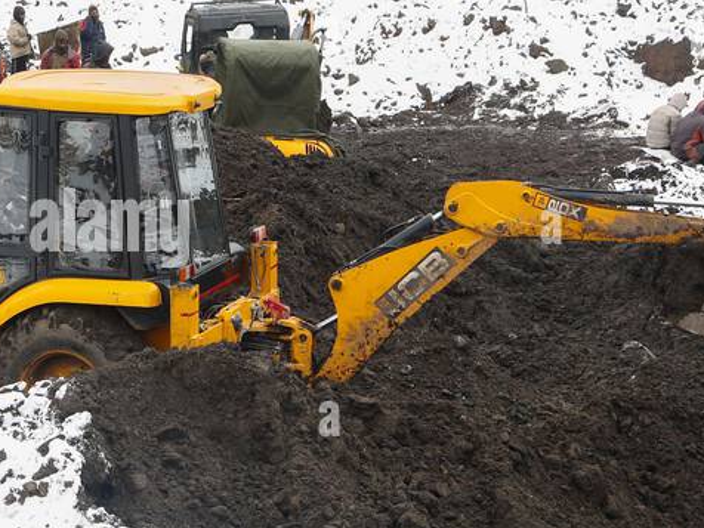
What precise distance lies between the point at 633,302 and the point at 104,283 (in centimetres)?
480

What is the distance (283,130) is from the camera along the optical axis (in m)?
17.8

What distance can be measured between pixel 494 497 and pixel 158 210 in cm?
242

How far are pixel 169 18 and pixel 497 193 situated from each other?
17.2 meters

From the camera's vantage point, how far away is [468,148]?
19429 millimetres

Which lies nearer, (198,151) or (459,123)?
(198,151)

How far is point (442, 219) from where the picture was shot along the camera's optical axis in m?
9.51

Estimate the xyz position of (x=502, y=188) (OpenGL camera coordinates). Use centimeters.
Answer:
(84, 43, -935)

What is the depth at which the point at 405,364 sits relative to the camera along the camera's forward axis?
35.4 feet

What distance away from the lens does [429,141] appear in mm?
20031

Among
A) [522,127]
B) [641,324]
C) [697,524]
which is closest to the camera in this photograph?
[697,524]

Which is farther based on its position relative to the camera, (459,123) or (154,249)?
(459,123)

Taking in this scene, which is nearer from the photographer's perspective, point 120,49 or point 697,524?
point 697,524

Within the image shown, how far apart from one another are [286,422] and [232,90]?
398 inches

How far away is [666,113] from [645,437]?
30.3ft

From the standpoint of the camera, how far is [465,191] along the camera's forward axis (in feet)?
30.7

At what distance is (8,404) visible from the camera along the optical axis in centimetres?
816

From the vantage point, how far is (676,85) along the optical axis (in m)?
22.1

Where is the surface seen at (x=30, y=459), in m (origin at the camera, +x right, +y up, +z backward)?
(-1.55, -0.95, -7.58)

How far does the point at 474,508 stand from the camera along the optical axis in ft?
26.1

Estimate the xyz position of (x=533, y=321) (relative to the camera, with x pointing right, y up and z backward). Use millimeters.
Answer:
(1384, -450, -12715)

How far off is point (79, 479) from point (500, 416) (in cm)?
284

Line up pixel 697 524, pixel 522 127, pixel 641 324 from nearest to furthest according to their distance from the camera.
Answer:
pixel 697 524 → pixel 641 324 → pixel 522 127
